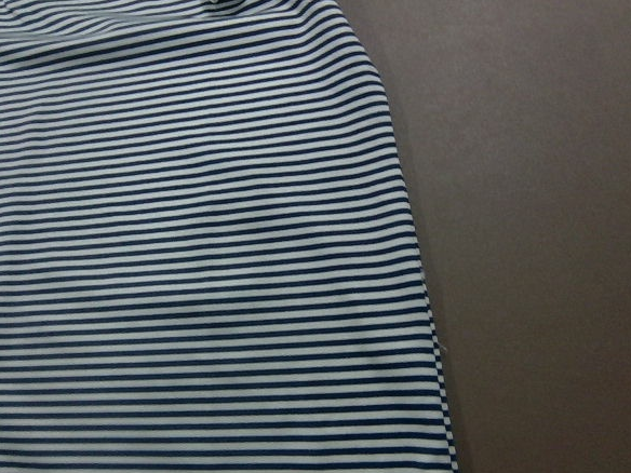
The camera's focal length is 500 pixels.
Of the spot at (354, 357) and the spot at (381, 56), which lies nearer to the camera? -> The spot at (354, 357)
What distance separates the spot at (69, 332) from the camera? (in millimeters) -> 274 millimeters
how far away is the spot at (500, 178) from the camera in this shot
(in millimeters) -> 256 millimeters
